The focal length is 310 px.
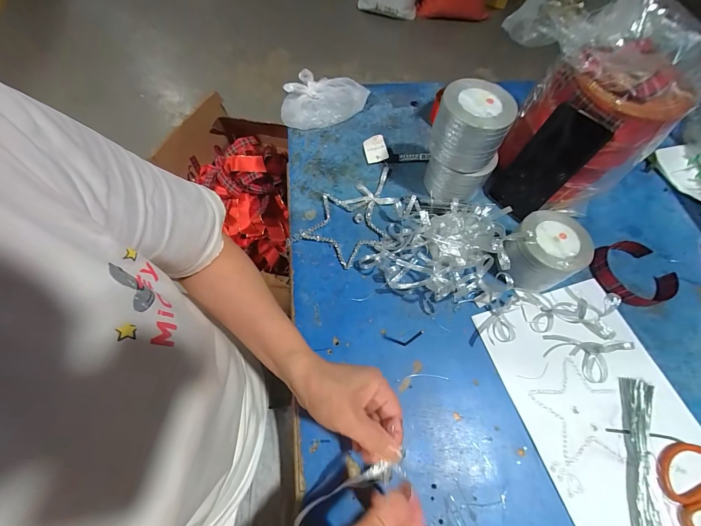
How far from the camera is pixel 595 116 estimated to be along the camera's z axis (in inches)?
15.29

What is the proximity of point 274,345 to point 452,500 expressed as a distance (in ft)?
0.85

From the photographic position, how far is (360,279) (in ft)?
1.46

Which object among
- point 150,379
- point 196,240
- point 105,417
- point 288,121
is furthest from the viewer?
point 288,121

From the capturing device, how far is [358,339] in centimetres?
40.7

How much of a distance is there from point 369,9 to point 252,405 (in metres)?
2.47

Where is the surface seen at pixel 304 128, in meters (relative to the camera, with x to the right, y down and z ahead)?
(-0.086, -0.251, 0.570)

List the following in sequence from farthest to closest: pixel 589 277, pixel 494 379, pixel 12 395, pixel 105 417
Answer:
pixel 589 277
pixel 494 379
pixel 105 417
pixel 12 395

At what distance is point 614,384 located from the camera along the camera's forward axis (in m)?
0.39

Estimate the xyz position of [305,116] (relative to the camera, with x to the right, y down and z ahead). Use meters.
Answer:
(-0.083, -0.272, 0.567)

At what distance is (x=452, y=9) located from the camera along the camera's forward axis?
2226mm

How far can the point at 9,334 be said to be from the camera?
0.15 metres

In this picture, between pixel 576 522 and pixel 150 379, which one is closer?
pixel 150 379

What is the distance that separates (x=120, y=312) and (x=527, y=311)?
460 mm

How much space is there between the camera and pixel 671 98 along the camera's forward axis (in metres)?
0.36

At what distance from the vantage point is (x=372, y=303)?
1.403 ft

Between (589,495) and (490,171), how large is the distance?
1.338 ft

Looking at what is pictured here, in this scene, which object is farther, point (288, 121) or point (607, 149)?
point (288, 121)

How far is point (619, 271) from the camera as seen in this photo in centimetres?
46.2

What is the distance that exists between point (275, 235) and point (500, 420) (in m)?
0.67

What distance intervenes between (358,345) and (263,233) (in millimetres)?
538

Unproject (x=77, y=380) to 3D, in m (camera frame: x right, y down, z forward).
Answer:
(-0.154, 0.066, 0.172)

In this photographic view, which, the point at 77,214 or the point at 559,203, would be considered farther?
the point at 559,203
